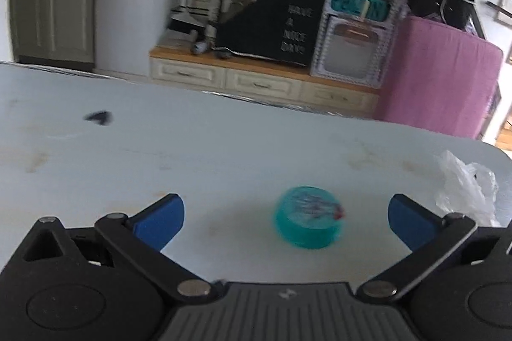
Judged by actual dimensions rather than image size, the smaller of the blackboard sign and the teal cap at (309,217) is the teal cap.
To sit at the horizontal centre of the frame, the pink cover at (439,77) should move left.
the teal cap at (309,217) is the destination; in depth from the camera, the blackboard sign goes closer
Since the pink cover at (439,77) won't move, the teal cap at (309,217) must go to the right in the image to meet it.
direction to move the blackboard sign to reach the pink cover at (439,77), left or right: right
